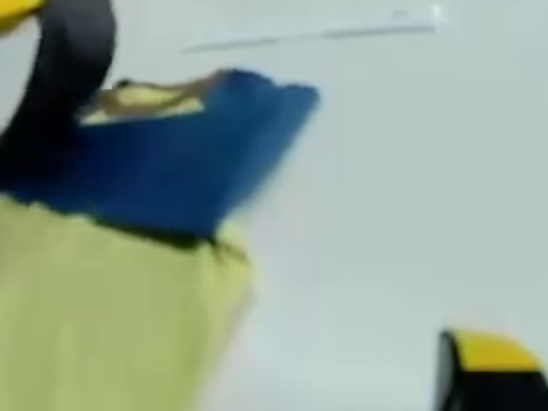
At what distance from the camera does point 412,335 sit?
169mm

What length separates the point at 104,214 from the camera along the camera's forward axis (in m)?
0.27

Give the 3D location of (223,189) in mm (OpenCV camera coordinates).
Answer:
(-29, -9, 247)

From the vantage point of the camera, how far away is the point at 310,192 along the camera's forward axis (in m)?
0.25

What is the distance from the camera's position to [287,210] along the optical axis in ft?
0.80

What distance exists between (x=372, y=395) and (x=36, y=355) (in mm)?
164

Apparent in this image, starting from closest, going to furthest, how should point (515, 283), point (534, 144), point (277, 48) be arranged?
point (515, 283) → point (534, 144) → point (277, 48)

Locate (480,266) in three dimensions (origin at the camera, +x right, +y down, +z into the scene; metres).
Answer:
(0.094, 0.031, 0.181)

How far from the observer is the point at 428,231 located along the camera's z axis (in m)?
0.20

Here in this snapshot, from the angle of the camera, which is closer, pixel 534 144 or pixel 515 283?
pixel 515 283

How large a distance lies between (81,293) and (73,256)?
0.118ft

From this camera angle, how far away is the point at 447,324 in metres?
0.17

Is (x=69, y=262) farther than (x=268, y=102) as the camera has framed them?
No

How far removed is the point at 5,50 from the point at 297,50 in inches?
36.25

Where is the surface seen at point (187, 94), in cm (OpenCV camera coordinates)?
(-7.7, -10.0, 37.8)

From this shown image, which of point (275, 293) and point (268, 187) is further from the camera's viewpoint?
point (268, 187)

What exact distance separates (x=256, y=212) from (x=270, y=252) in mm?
33

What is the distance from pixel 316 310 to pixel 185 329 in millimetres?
60

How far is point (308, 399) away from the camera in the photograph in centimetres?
16.1

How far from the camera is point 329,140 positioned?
0.925 ft

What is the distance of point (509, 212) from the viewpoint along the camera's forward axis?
0.20 m

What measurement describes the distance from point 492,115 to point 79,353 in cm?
27.4

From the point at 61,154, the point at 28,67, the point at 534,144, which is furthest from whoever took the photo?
the point at 28,67
